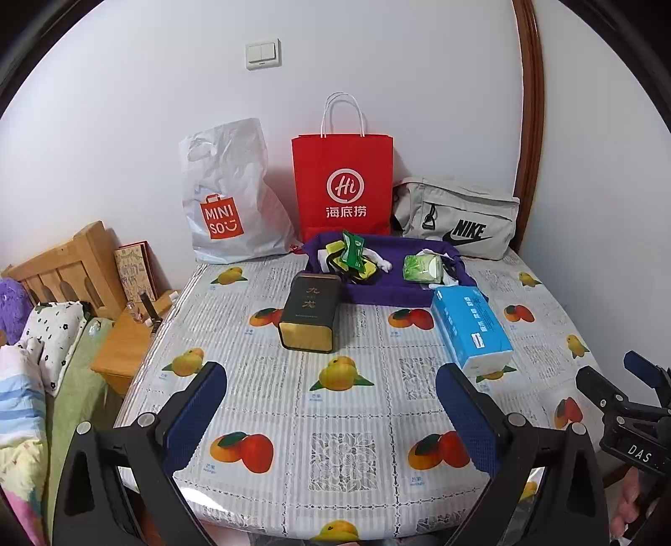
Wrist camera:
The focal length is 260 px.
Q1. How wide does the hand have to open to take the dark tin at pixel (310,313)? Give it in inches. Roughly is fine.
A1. 3 inches.

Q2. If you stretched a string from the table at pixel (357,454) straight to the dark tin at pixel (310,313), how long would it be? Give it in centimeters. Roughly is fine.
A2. 20 centimeters.

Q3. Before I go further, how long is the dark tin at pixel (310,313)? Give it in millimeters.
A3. 132 millimeters.

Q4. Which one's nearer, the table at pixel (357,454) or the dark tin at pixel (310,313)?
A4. The table.

